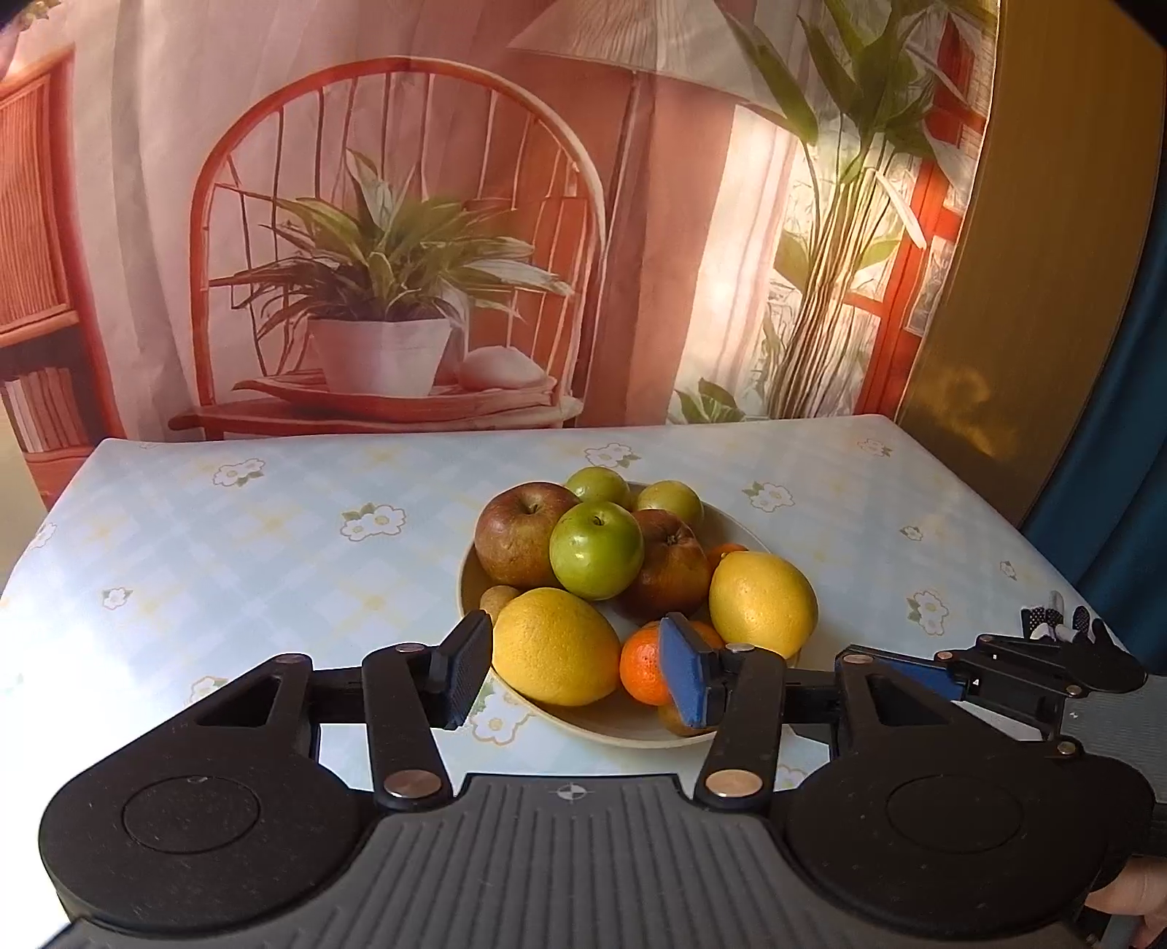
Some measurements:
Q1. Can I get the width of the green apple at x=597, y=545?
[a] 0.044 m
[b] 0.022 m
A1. [a]

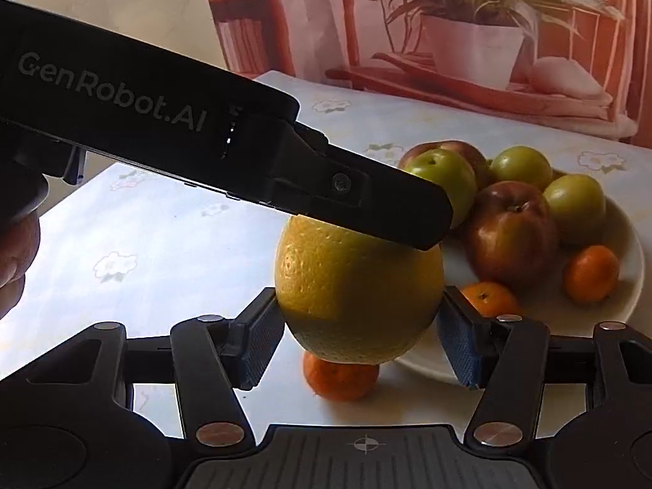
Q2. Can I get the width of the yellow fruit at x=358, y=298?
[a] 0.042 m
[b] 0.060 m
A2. [a]

